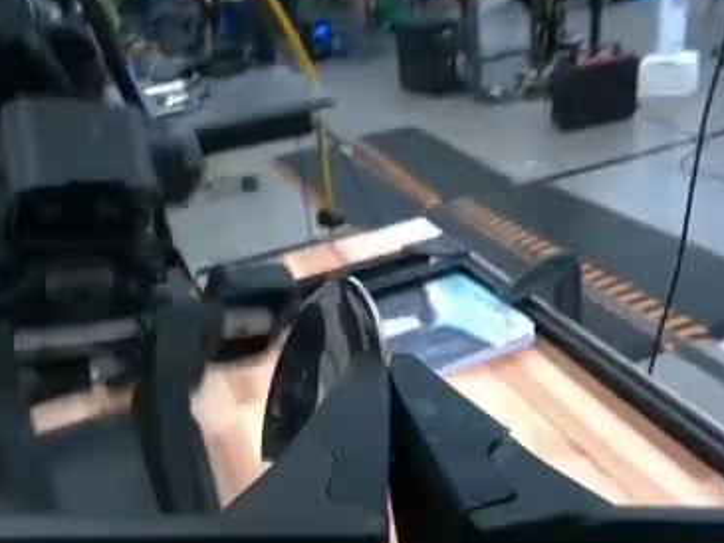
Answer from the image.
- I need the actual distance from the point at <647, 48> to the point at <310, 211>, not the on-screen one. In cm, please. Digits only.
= 267.1
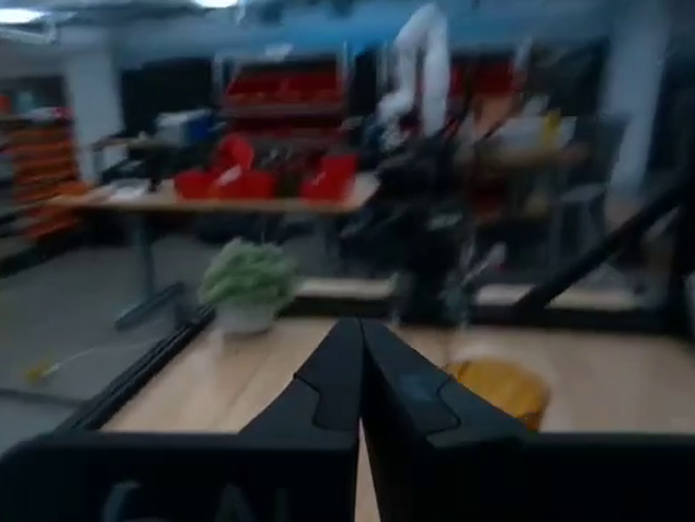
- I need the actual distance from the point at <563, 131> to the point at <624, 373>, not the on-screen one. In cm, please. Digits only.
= 185.8
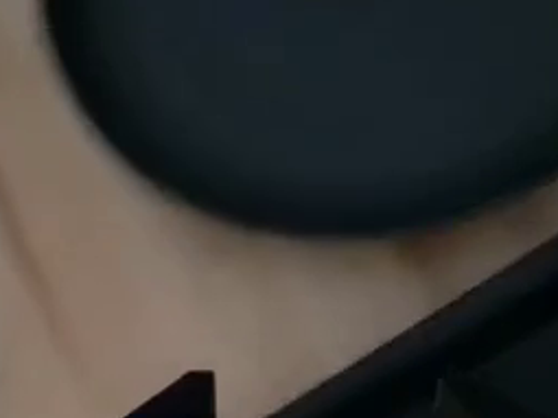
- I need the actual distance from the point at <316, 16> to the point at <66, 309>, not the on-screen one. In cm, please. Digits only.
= 15.2
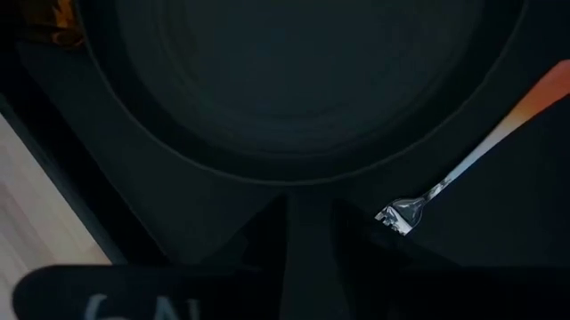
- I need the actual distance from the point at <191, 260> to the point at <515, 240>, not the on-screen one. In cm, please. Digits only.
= 21.8
